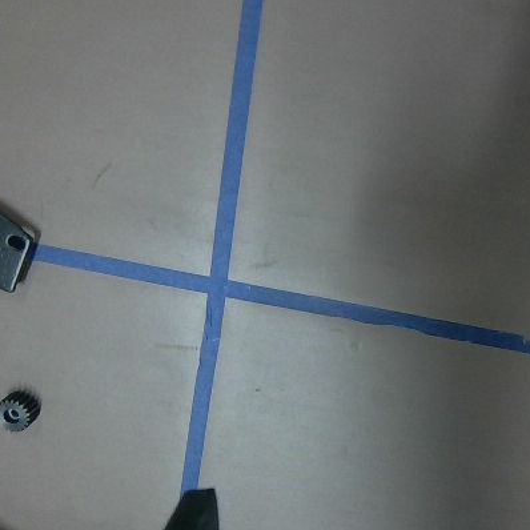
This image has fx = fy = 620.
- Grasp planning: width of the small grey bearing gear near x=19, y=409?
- about 25 mm
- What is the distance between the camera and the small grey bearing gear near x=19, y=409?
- about 362 mm
